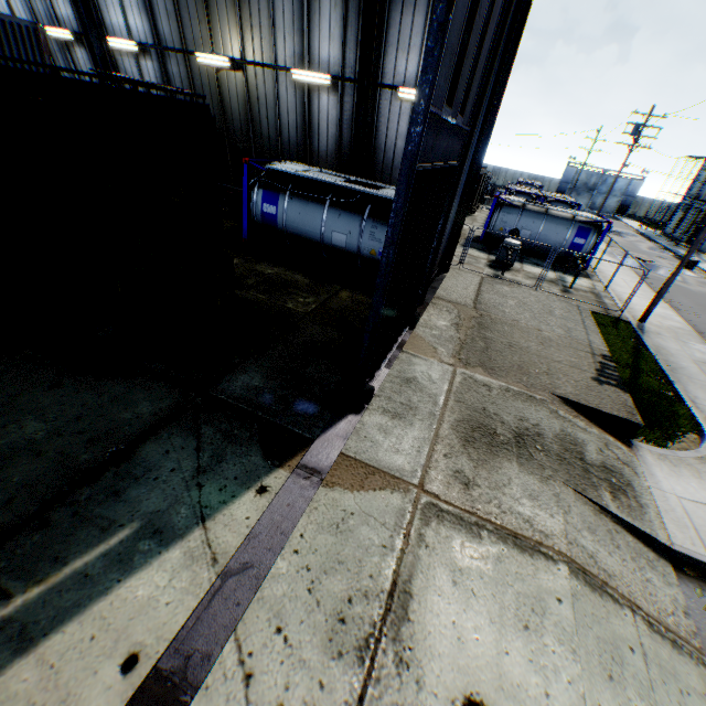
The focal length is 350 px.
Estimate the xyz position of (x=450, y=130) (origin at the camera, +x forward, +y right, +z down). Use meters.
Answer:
(6.44, 1.78, -4.05)

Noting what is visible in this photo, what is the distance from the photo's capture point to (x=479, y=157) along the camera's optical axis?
504 inches

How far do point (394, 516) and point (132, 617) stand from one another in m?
3.34

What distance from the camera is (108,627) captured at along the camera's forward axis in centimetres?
366

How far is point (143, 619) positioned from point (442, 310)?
10.7m

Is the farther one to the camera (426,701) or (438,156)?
(438,156)

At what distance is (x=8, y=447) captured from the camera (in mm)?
5148

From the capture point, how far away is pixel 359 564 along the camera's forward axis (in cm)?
461

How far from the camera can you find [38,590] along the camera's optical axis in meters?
3.81

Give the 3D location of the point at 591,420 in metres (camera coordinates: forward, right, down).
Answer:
(8.60, 5.82, 1.65)

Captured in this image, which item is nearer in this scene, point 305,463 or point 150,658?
point 150,658

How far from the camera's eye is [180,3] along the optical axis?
13.6m

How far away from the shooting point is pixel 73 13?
1555 centimetres

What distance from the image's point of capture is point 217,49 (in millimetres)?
14125

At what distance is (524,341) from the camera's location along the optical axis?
1109 cm

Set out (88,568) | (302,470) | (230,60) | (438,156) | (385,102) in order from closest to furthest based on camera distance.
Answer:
(88,568)
(302,470)
(438,156)
(385,102)
(230,60)

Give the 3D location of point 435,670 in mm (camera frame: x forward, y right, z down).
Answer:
(3820, 889, 3432)

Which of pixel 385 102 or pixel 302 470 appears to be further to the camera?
pixel 385 102

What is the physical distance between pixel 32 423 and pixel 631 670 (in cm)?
901

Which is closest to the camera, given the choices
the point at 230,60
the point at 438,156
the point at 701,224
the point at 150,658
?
the point at 150,658

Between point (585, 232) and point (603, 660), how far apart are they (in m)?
23.6

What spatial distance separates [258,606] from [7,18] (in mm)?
22673

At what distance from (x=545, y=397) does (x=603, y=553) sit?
3741mm
